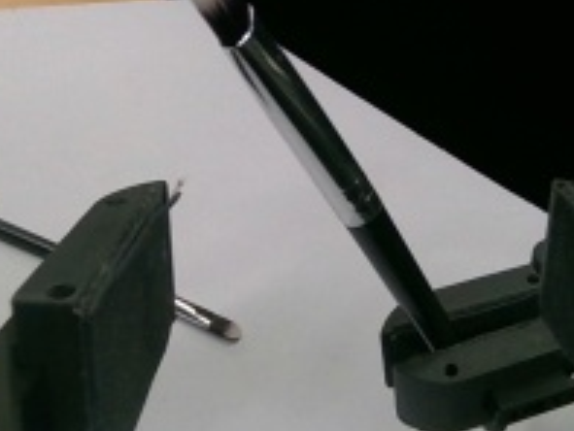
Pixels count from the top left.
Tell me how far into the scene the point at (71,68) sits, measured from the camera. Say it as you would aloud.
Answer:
forty-one centimetres
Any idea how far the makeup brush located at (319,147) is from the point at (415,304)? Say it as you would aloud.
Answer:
five centimetres
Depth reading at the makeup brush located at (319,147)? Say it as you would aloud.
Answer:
nine centimetres
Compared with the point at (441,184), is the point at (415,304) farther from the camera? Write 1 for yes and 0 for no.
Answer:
0
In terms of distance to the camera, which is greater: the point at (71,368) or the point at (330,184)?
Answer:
the point at (330,184)
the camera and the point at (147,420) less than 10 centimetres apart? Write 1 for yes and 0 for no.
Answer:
0
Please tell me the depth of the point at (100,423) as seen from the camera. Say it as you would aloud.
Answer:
seven centimetres
